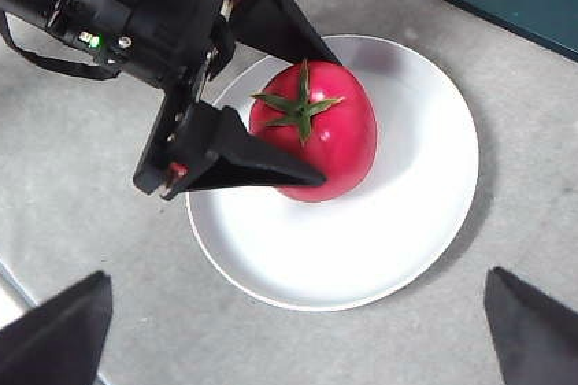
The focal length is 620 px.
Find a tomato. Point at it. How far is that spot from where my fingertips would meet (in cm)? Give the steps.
Where the fingertips would meet: pixel (303, 289), depth ≈ 12.3 cm
Tomato: pixel (323, 134), depth ≈ 32.8 cm
Forward = object depth - fingertip depth = 32.8 - 12.3 = 20.5 cm
Right of the fingertips ≈ 1.3 cm
Down from the fingertips ≈ -3.3 cm
Total distance = √(forward² + right² + down²) = √(20.5² + 1.3² + (-3.3)²) = 20.8 cm
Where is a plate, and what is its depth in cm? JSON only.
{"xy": [423, 182], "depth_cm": 37.3}
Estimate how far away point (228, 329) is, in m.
0.372
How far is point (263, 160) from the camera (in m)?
0.299
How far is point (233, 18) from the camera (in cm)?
32.8
